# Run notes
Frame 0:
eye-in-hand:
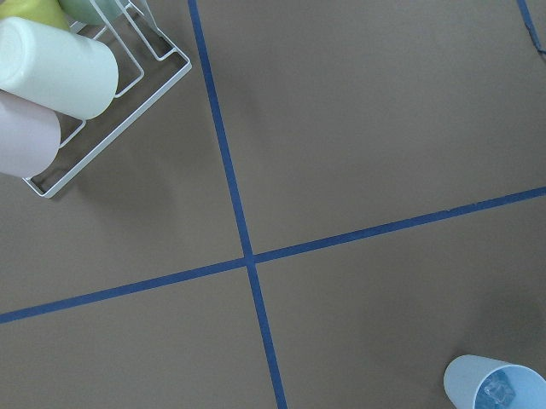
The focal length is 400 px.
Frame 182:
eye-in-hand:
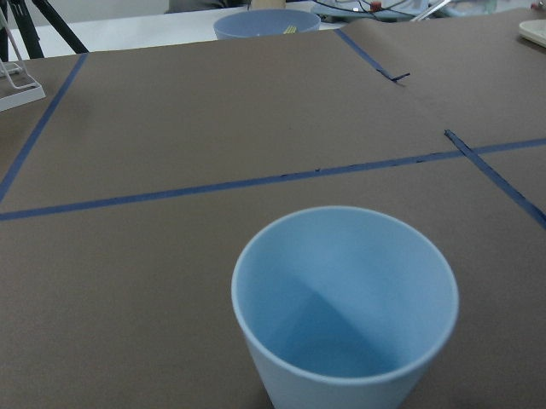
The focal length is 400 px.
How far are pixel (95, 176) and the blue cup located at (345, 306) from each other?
10.1 inches

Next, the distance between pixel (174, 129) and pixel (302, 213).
11.0 inches

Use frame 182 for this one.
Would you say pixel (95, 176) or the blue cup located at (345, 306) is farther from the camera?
pixel (95, 176)

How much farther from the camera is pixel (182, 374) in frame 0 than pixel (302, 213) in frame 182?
10.3 inches

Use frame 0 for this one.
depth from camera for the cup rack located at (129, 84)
18.0 inches

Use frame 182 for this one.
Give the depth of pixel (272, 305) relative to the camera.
6.9 inches

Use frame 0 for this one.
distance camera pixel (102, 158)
17.8 inches

